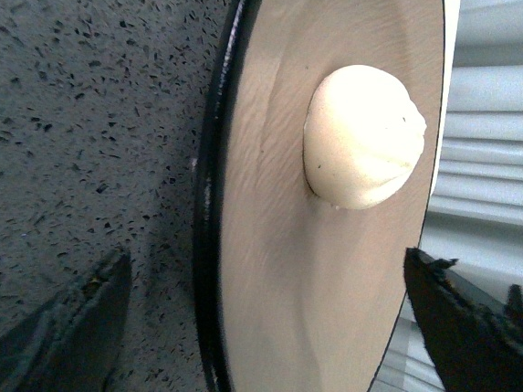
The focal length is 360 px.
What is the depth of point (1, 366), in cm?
5.9
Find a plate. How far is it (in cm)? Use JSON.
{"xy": [267, 255], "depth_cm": 12.9}
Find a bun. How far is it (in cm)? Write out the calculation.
Pixel: (363, 136)
Endpoints: (346, 209), (379, 69)
Apparent size = √((379 - 346)² + (209 - 69)²) = 144 px
True size ≈ 5.4 cm
Distance = focal length × true size / apparent size = 360 × 5.4 / 144 = 13.5 cm
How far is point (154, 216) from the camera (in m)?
0.117
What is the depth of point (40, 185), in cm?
8.7
